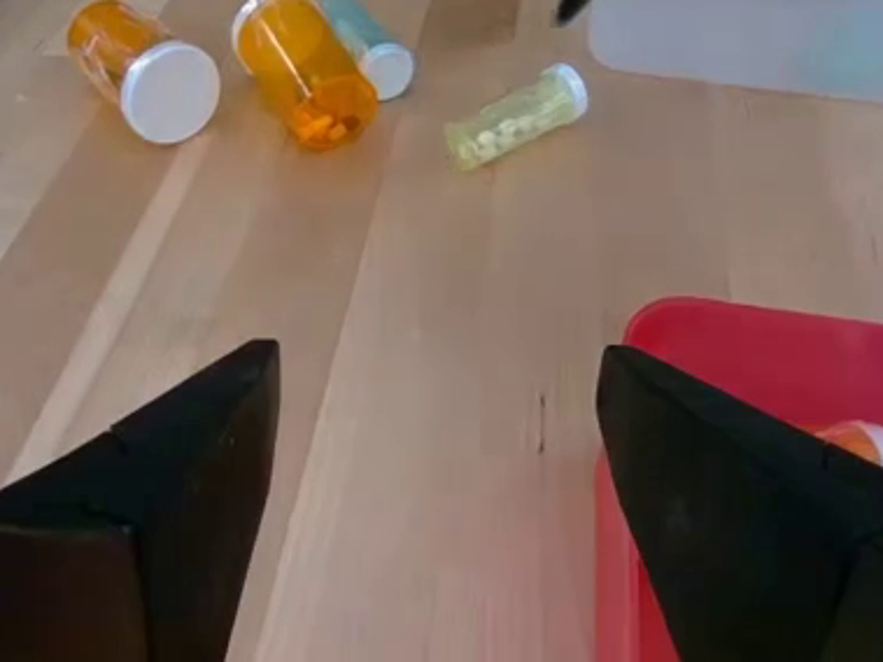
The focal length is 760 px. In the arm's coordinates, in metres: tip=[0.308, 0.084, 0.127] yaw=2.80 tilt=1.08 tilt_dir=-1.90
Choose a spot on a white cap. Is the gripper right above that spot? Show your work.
White cap: at (168, 89)
Going straight down, the gripper lands at: (418, 646)
Error right in the picture ≈ -0.101 m
Error up in the picture ≈ 0.209 m
Picture right, in the arm's axes = (cos(yaw), sin(yaw)) = (cos(2.80), sin(2.80)) = (-0.942, 0.335)
Picture up, in the arm's axes = (-sin(yaw), cos(yaw)) = (-0.335, -0.942)
Move = error right × picture right + error up × picture up = -0.101 × (-0.942, 0.335) + 0.209 × (-0.335, -0.942) = (0.025, -0.231) m
Goal = tip + move = (0.308, 0.084) + (0.025, -0.231) = (0.333, -0.147) m
Length of the move = √(0.025² + (-0.231)²) = 0.232 m
Lined up (within 0.02 m)? 0.232 ≥ 0.02, so no
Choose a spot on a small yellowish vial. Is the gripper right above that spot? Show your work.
Small yellowish vial: at (541, 106)
Going straight down, the gripper lands at: (418, 646)
Error right in the picture ≈ 0.061 m
Error up in the picture ≈ 0.212 m
Picture right, in the arm's axes = (cos(yaw), sin(yaw)) = (cos(2.80), sin(2.80)) = (-0.942, 0.335)
Picture up, in the arm's axes = (-sin(yaw), cos(yaw)) = (-0.335, -0.942)
Move = error right × picture right + error up × picture up = 0.061 × (-0.942, 0.335) + 0.212 × (-0.335, -0.942) = (-0.128, -0.179) m
Goal = tip + move = (0.308, 0.084) + (-0.128, -0.179) = (0.180, -0.095) m
Length of the move = √((-0.128)² + (-0.179)²) = 0.220 m
Lined up (within 0.02 m)? 0.220 ≥ 0.02, so no
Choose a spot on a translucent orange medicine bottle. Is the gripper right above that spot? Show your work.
Translucent orange medicine bottle: at (318, 92)
Going straight down, the gripper lands at: (418, 646)
Error right in the picture ≈ -0.037 m
Error up in the picture ≈ 0.209 m
Picture right, in the arm's axes = (cos(yaw), sin(yaw)) = (cos(2.80), sin(2.80)) = (-0.942, 0.335)
Picture up, in the arm's axes = (-sin(yaw), cos(yaw)) = (-0.335, -0.942)
Move = error right × picture right + error up × picture up = -0.037 × (-0.942, 0.335) + 0.209 × (-0.335, -0.942) = (-0.035, -0.209) m
Goal = tip + move = (0.308, 0.084) + (-0.035, -0.209) = (0.273, -0.125) m
Length of the move = √((-0.035)² + (-0.209)²) = 0.212 m
Lined up (within 0.02 m)? 0.212 ≥ 0.02, so no
